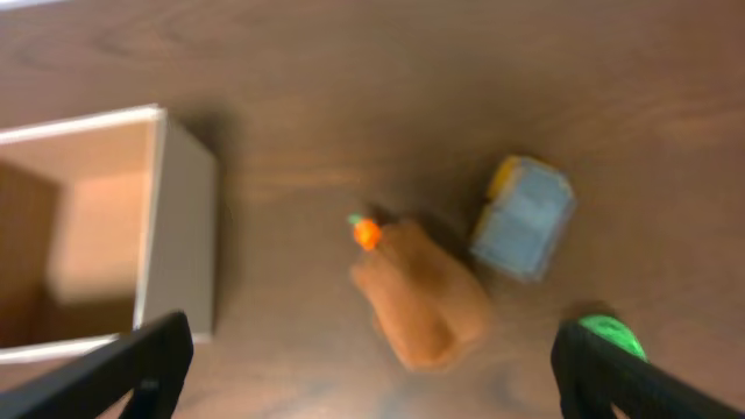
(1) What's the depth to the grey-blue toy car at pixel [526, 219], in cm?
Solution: 27.8
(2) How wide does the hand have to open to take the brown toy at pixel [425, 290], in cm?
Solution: 9.7
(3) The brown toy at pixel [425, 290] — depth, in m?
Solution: 0.264
